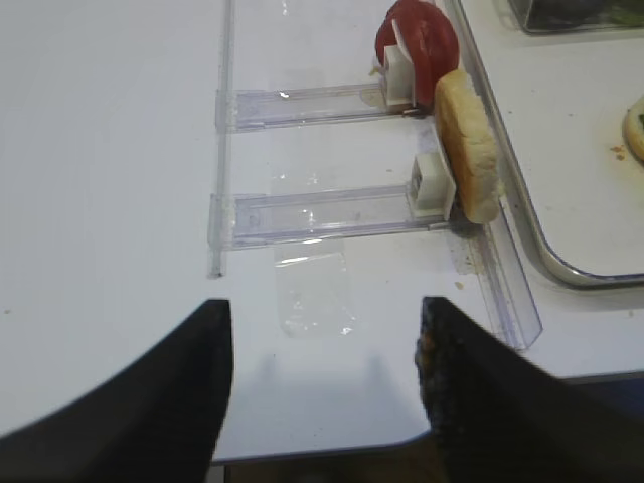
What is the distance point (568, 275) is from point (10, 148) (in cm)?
39.1

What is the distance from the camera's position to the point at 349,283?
300mm

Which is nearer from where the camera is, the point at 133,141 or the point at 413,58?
the point at 413,58

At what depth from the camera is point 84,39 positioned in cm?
43.7

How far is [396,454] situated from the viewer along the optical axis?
25.2 cm

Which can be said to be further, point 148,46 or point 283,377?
point 148,46

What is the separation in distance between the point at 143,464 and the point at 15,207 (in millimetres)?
334

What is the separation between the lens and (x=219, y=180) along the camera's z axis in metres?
0.35

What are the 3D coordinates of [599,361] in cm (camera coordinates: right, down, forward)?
(14.9, 7.8, 26.9)

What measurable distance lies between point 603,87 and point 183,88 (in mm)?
326

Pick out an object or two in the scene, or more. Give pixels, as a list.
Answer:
- loose clear film (315, 292)

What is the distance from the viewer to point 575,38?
40.9cm

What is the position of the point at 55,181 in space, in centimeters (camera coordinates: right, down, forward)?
(-18.8, -2.6, 35.0)

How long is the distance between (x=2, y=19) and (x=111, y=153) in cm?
21.9

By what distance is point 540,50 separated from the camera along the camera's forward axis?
1.322ft

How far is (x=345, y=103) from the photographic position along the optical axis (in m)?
0.38

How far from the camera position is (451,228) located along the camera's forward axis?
1.041ft

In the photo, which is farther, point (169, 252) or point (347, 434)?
point (169, 252)
